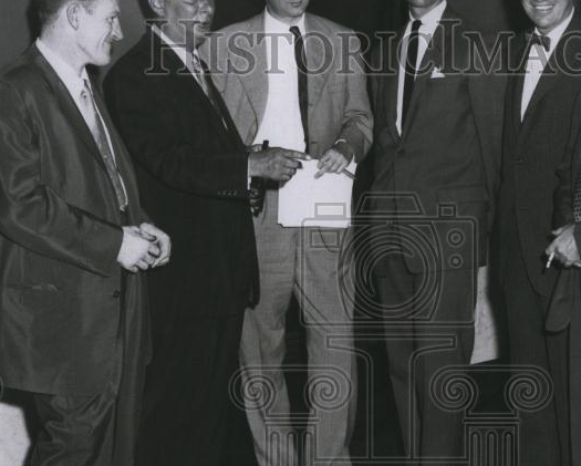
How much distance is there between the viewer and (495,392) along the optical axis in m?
4.74

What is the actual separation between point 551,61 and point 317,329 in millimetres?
1132

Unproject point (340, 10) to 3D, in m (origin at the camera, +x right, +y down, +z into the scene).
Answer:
(0.17, -0.75, 4.25)

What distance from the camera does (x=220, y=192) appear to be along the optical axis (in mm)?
3580

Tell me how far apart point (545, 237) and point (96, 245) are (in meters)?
1.37

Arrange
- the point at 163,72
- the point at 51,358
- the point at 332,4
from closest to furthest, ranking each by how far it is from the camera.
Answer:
the point at 51,358
the point at 163,72
the point at 332,4

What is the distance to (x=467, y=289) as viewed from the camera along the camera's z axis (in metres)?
3.85

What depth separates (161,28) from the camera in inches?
141

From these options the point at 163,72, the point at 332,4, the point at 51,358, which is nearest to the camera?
the point at 51,358

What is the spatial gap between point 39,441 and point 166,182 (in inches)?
33.9

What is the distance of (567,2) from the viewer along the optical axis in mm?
3626

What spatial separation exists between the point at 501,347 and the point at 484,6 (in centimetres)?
132

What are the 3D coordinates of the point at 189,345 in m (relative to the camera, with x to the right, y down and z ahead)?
(-0.30, 0.33, 3.72)

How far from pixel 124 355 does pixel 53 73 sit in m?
0.73

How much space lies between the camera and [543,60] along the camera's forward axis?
3.62 metres

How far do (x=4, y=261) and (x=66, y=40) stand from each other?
541 millimetres

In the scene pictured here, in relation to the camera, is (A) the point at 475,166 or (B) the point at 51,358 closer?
(B) the point at 51,358

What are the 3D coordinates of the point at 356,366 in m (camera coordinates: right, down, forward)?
(0.22, 0.44, 4.15)

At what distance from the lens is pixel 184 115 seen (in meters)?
3.58

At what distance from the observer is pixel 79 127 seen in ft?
9.94

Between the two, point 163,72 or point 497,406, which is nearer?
point 163,72

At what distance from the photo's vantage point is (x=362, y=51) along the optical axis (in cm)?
408
